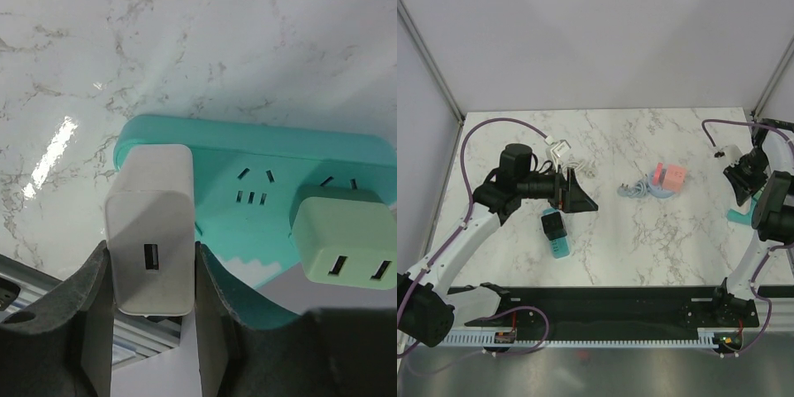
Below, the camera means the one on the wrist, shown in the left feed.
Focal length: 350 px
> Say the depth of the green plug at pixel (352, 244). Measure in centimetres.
Along the camera's viewing axis, the green plug at pixel (352, 244) is 14 cm out.
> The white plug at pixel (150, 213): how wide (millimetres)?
Edge to edge, the white plug at pixel (150, 213) spans 30 mm.
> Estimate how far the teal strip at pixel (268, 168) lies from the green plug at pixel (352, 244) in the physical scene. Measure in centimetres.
The distance separating the green plug at pixel (352, 244) and the teal strip at pixel (268, 168) is roughly 5 cm.
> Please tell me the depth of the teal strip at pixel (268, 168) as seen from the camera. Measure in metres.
From the lens, the teal strip at pixel (268, 168) is about 0.17 m away.
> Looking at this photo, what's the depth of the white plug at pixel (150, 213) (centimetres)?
The range from the camera to the white plug at pixel (150, 213) is 12 cm.
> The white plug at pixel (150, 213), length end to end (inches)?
The estimate for the length of the white plug at pixel (150, 213) is 3 in.
